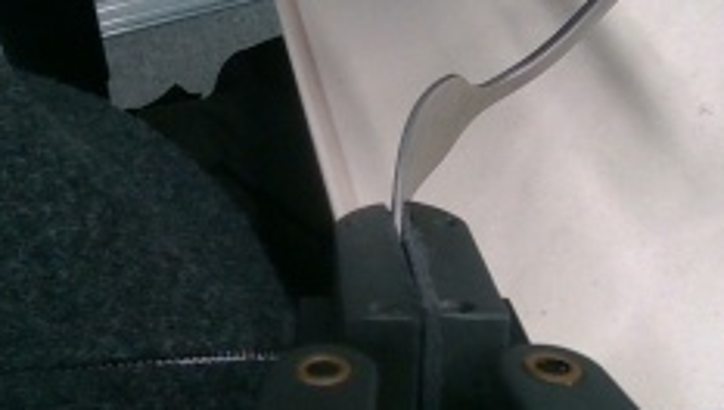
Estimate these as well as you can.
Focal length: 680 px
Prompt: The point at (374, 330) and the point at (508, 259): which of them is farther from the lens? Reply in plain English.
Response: The point at (508, 259) sits farther back.

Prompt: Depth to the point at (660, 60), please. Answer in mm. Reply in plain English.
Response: The depth is 251 millimeters.

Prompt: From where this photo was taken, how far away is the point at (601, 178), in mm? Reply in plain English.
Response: Somewhere near 225 millimeters.

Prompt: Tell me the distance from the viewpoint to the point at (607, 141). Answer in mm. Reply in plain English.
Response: Looks like 233 millimeters.

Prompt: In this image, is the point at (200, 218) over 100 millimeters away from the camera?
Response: Yes

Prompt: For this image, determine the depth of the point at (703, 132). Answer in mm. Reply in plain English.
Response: Somewhere near 232 millimeters.

